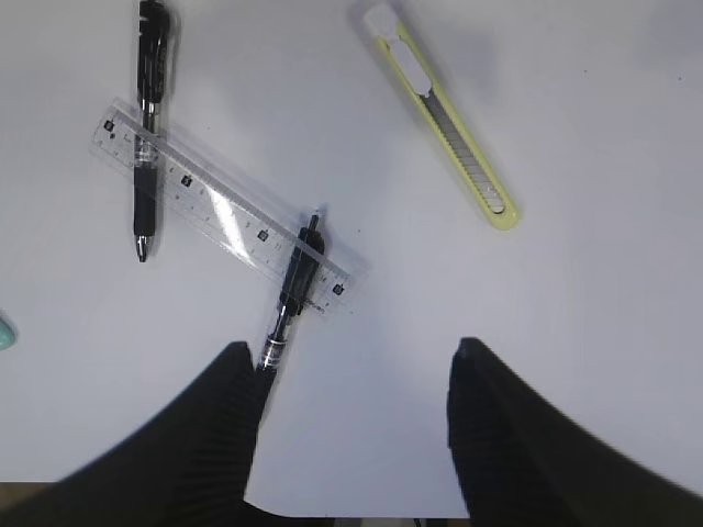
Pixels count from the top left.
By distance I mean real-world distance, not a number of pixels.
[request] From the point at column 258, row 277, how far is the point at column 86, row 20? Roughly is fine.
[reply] ~16 centimeters
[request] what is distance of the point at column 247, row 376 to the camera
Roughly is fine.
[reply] ~11 centimeters
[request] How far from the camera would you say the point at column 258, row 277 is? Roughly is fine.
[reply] ~31 centimeters
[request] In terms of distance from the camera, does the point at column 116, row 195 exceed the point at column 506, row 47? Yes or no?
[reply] yes
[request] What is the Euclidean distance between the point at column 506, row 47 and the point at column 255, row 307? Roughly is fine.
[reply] ~19 centimeters
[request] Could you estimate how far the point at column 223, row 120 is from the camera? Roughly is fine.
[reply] ~29 centimeters
